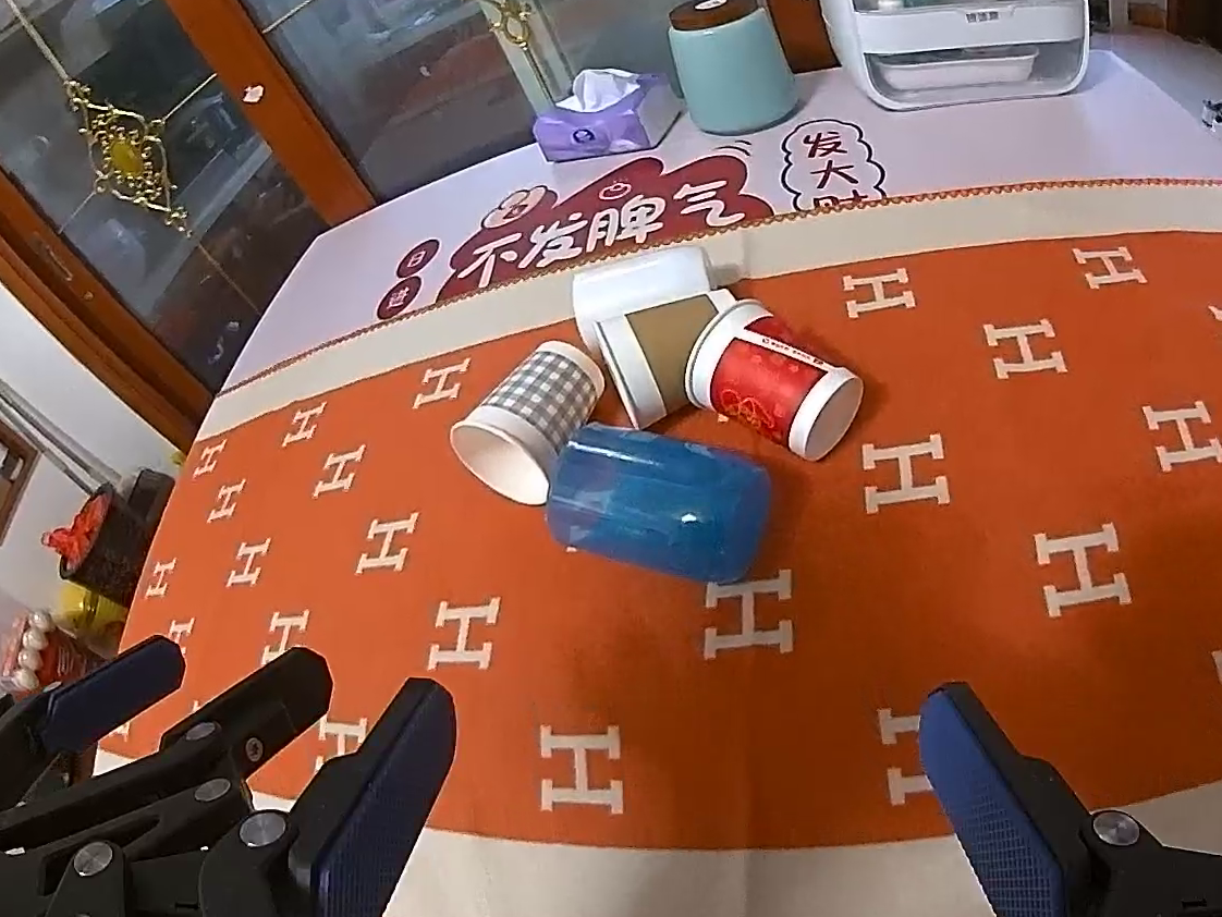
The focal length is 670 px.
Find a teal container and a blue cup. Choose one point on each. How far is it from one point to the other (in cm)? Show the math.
Teal container: at (740, 87), depth ~ 56.5 cm
Blue cup: at (648, 500), depth ~ 33.4 cm
Difference across the image ~ 42.8 cm
Depth difference = 56.5 - 33.4 = 23.1 cm
Total distance = sqrt(difference across the image**2 + depth difference**2) = sqrt(42.8**2 + 23.1**2) = 48.6 cm
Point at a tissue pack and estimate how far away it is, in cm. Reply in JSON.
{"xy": [618, 111], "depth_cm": 62.0}
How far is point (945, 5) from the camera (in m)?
0.44
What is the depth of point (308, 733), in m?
0.39
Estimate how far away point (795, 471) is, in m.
0.38
